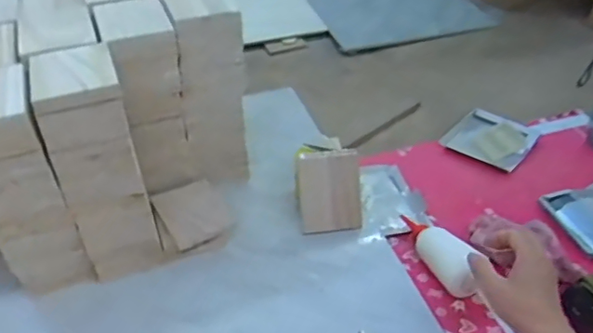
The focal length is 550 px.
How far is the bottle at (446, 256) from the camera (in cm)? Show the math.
Edges: (400, 215), (474, 294)
True size ≈ 15.1 cm
Apparent size = √((474 - 400)² + (294 - 215)²) = 108 px
Depth = focal length · true size / apparent size = 550 · 15.1 / 108 = 76.9 cm
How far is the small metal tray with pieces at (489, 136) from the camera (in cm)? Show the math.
Edges: (438, 141), (540, 135)
True size ≈ 18.3 cm
Apparent size = √((540 - 438)² + (141 - 135)²) = 102 px
Depth = focal length · true size / apparent size = 550 · 18.3 / 102 = 98.7 cm
